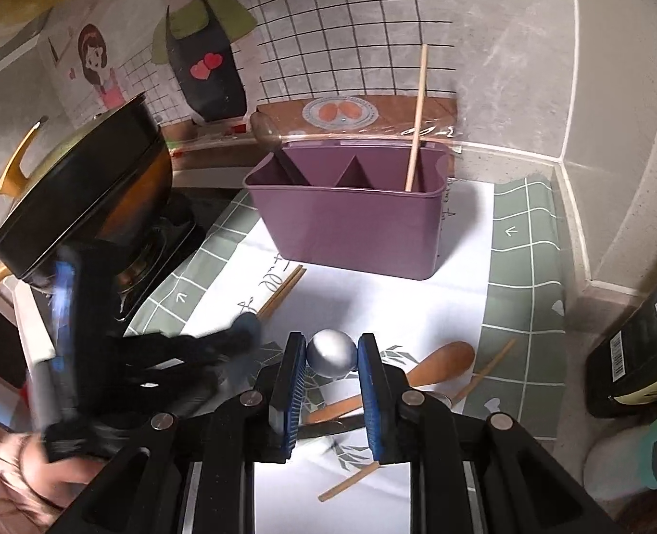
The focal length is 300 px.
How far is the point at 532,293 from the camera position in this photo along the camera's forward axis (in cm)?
23.5

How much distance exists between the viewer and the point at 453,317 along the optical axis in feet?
0.834

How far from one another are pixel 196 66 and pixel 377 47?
0.323m

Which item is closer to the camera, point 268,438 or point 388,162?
point 268,438

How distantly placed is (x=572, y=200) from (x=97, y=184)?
0.506 meters

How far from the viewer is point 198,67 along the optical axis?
393 mm

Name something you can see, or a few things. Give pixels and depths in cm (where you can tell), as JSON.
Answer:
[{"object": "yellow handle", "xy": [16, 166]}, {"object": "purple utensil holder", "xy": [352, 222], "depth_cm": 25.9}, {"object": "silver spoon", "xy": [331, 352], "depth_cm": 11.4}, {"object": "wooden chopstick", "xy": [417, 121], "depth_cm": 24.5}, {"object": "wooden spoon", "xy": [429, 364], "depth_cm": 23.1}]

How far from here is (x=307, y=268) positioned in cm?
33.3

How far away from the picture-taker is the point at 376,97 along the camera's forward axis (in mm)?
344

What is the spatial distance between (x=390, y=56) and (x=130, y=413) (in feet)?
1.358

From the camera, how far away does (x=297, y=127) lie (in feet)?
1.425

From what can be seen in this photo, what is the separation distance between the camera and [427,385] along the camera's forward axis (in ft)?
0.723

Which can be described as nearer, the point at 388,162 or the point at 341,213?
the point at 341,213

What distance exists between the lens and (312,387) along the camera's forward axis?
0.244 meters

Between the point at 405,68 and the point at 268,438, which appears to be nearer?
the point at 268,438

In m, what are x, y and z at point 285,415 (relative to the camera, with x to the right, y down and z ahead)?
(-0.011, 0.038, 0.069)

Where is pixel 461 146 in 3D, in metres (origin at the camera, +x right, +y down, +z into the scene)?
(0.175, -0.158, 0.339)

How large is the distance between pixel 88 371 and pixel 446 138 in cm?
42.1
